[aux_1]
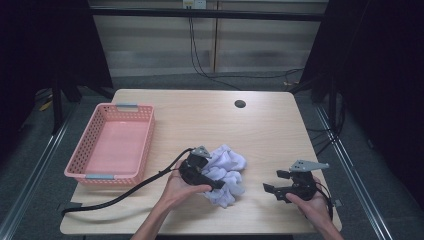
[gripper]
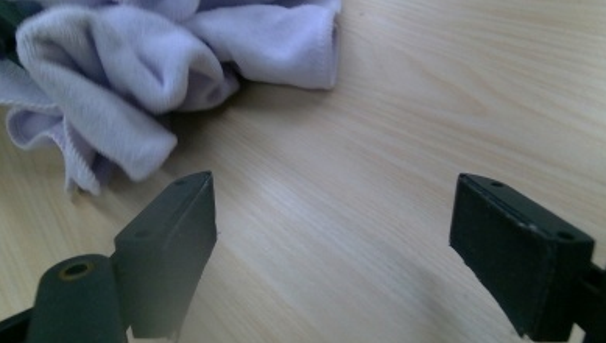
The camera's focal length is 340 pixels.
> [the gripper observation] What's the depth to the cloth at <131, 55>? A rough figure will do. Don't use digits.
one hundred sixty-six millimetres
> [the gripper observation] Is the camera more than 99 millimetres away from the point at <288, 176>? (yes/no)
yes
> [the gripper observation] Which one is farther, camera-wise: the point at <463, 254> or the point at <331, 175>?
the point at <331, 175>
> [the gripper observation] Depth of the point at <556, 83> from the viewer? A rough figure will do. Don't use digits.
one hundred seventy-two millimetres
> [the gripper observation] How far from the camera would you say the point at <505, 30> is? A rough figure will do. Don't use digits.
one hundred ninety-nine millimetres
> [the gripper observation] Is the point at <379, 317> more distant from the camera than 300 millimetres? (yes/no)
no
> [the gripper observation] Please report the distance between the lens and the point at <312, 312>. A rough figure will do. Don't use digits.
one hundred thirty-five millimetres
